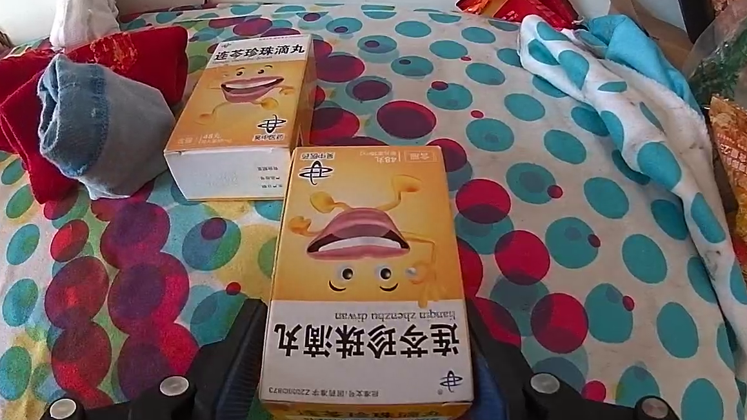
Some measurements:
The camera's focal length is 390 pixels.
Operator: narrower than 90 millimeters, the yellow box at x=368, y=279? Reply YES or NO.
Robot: YES
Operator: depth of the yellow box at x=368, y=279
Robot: It's 0.099 meters away.
